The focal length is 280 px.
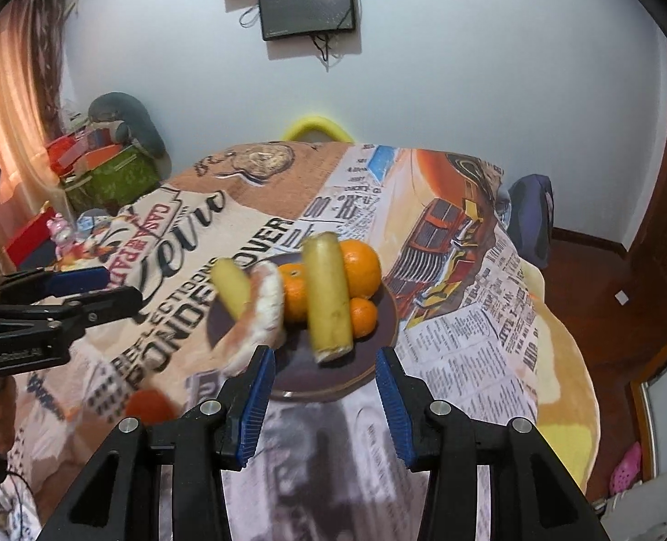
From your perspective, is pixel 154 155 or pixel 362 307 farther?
pixel 154 155

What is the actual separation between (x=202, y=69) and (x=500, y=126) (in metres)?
1.455

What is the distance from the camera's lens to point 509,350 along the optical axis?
241mm

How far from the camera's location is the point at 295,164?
0.547 m

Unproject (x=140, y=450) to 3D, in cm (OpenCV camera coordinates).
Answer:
(-5.1, 4.8, 5.1)

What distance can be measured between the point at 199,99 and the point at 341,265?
1.437 meters

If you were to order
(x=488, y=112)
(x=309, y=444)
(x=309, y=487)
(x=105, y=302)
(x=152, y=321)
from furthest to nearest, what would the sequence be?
(x=488, y=112) > (x=152, y=321) > (x=309, y=444) > (x=309, y=487) > (x=105, y=302)

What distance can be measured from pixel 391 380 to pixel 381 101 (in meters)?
1.290

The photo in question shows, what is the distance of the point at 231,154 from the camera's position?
21.78 inches

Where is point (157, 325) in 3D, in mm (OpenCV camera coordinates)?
(-205, 62, 280)

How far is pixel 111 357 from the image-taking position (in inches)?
9.48

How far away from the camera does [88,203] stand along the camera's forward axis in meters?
1.079

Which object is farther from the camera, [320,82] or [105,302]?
[320,82]

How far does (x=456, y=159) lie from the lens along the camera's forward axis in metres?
0.505

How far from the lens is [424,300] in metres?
0.303

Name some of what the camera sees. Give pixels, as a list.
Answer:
- reddish wood floor (605, 281)
- lit orange curtain (1, 111)
- dark screen (308, 11)

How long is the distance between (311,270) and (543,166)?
4.893ft

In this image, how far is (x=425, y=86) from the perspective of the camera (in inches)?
39.42
